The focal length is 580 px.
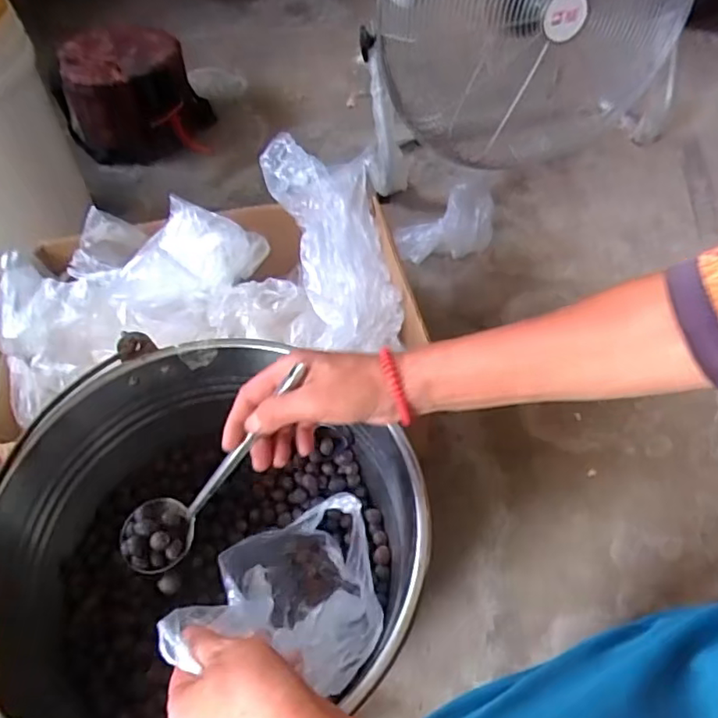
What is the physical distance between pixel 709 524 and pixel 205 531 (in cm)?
60.4

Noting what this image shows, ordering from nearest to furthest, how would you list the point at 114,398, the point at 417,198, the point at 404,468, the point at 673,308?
1. the point at 673,308
2. the point at 404,468
3. the point at 114,398
4. the point at 417,198

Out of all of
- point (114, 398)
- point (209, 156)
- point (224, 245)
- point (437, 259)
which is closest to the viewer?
point (114, 398)

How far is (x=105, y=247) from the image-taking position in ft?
2.557

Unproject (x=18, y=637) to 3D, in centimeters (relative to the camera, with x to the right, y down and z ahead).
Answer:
(-26.7, 21.8, 45.7)

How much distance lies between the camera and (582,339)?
35.3cm

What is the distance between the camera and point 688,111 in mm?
1277

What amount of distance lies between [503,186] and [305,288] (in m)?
0.661

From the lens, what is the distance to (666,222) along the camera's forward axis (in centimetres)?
108.3

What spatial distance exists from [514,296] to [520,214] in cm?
20.2

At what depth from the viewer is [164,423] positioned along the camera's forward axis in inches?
22.98

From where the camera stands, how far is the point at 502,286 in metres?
1.009

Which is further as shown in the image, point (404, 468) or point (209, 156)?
point (209, 156)

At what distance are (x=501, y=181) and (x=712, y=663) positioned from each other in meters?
1.038

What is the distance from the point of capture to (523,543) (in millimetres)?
722

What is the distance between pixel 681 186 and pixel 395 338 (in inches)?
34.01

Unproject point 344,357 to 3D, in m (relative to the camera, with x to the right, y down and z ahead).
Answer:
(-0.010, -0.001, 0.391)

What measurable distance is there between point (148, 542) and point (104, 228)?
483 millimetres

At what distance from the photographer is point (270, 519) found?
54.7cm

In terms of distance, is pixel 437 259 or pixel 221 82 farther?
pixel 221 82

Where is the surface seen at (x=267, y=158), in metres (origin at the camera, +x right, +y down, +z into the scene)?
(-0.113, -0.248, 0.721)

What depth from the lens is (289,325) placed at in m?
0.718
